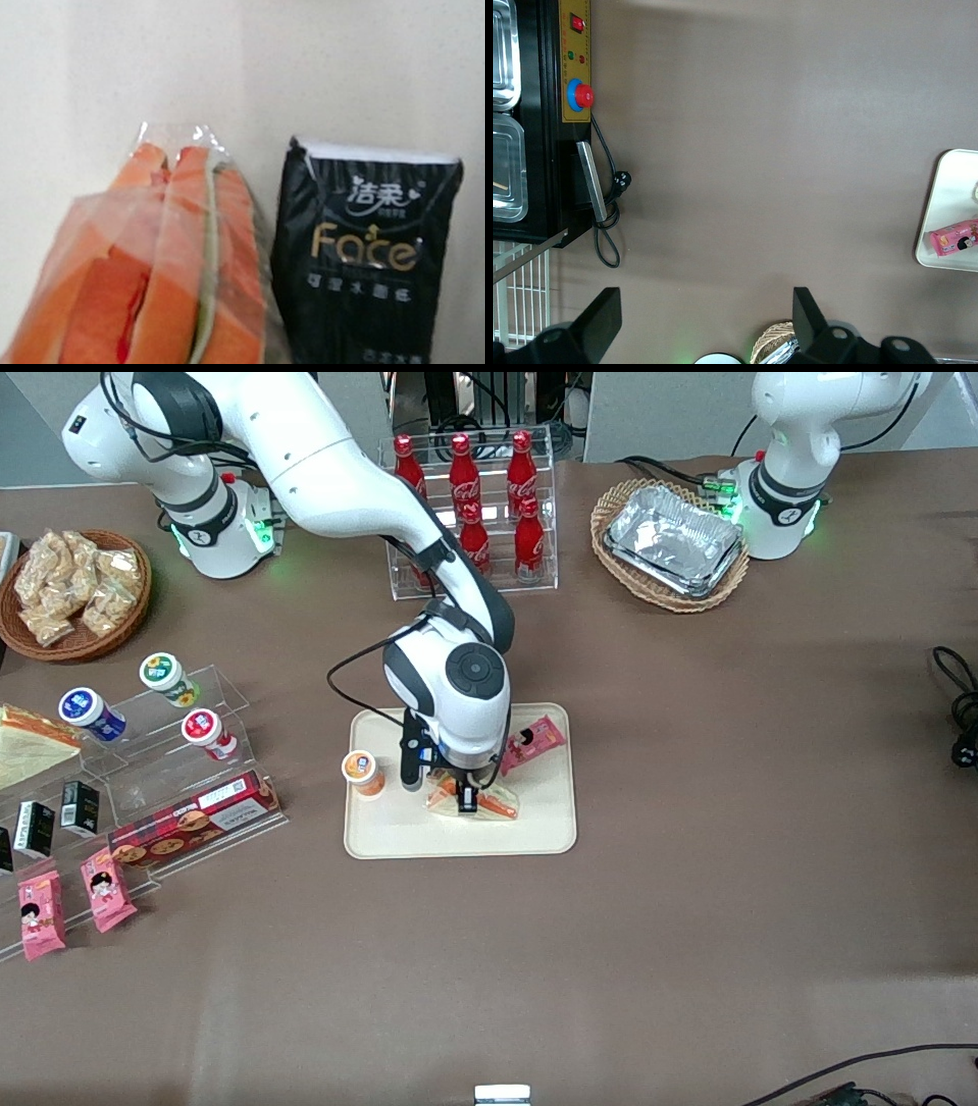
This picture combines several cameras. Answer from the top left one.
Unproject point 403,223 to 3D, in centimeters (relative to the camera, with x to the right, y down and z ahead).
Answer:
(4.8, 1.2, 16.5)

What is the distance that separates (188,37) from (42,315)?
12.1 centimetres

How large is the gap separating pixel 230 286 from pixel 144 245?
0.021m

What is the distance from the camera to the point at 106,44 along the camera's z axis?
19.3cm

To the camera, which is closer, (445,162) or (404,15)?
(445,162)

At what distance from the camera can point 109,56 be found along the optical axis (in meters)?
0.193

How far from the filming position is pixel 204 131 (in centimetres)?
19.4

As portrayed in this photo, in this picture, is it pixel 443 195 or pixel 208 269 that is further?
pixel 443 195

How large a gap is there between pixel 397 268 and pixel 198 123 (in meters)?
0.083

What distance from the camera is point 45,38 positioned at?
7.61 inches

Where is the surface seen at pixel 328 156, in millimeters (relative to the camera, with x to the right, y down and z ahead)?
(26, -8, 168)

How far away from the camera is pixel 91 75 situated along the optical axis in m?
0.194

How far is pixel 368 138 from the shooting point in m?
0.194

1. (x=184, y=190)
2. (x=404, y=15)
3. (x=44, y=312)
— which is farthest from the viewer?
(x=404, y=15)

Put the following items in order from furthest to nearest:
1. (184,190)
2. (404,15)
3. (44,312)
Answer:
(404,15) → (184,190) → (44,312)

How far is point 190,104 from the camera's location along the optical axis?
194mm

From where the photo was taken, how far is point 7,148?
7.68 inches

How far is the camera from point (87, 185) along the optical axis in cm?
19.5

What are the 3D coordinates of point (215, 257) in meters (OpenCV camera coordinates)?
(-0.006, 0.017, 0.124)

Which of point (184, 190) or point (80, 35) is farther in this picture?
point (80, 35)

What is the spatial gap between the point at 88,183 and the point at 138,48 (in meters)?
0.053

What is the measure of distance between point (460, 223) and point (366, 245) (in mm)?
49

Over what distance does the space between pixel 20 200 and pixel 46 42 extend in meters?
0.060
